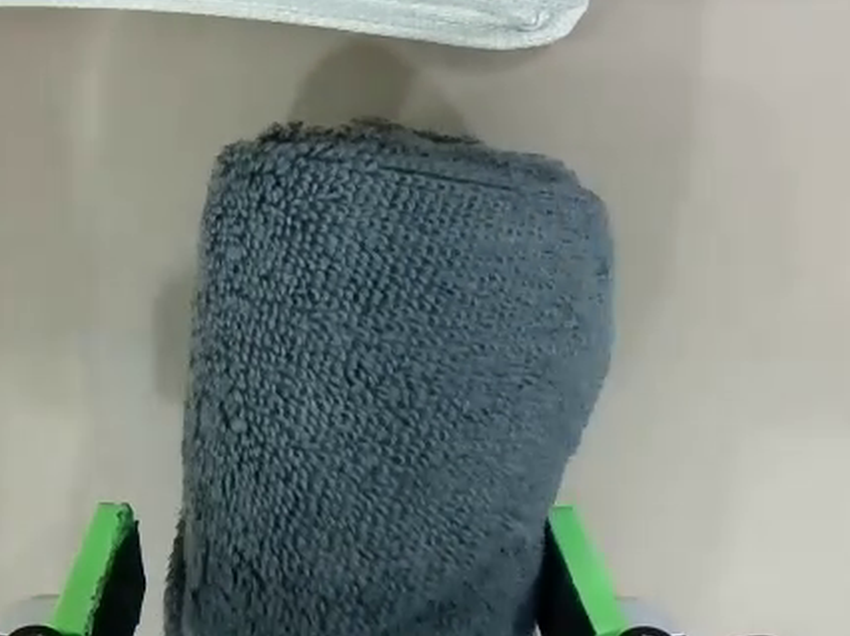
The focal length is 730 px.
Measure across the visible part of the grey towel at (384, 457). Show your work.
Physical size ~ 6.0 cm
Edges: (184, 438), (564, 474)
Apparent size = sqrt((564 - 184)**2 + (474 - 438)**2) = 382 px
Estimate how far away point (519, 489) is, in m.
0.108
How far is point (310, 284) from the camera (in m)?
0.098
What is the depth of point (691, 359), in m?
0.179
